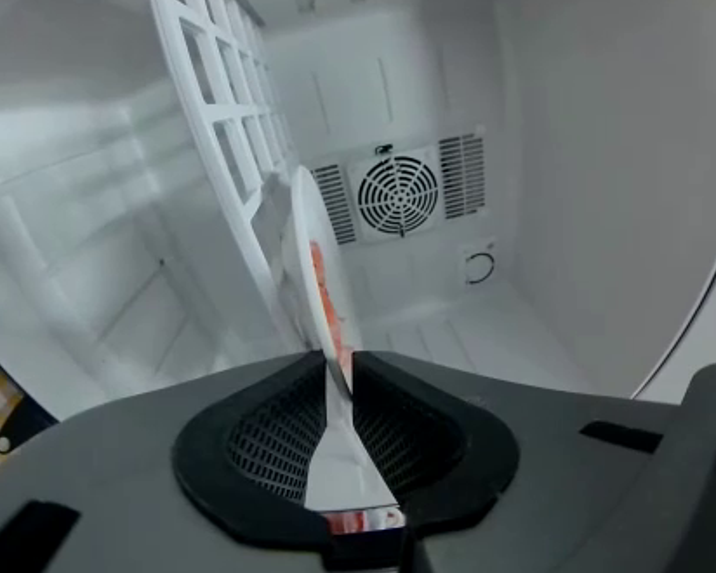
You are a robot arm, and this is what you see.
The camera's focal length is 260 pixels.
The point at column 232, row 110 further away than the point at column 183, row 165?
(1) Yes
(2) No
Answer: 2
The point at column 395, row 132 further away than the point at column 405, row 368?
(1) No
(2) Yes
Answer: 2
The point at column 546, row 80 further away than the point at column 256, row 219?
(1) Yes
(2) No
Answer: 1
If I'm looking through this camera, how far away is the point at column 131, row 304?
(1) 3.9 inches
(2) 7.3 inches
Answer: 2
